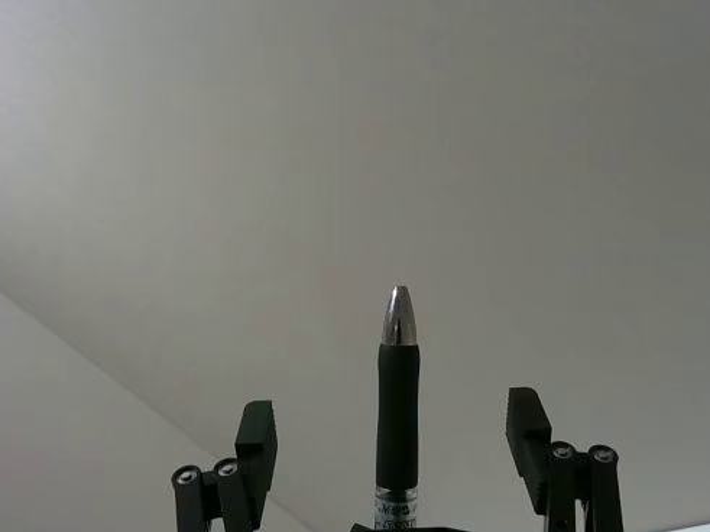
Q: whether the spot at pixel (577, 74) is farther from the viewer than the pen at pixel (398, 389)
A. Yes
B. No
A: A. Yes
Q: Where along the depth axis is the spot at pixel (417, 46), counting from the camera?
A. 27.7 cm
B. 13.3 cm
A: A. 27.7 cm
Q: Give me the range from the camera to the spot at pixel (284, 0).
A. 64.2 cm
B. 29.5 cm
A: B. 29.5 cm
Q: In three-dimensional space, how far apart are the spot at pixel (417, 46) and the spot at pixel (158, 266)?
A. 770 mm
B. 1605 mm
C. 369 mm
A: C. 369 mm
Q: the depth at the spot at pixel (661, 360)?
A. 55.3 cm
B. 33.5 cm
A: B. 33.5 cm
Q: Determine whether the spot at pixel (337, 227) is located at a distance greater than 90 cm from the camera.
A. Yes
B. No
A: B. No
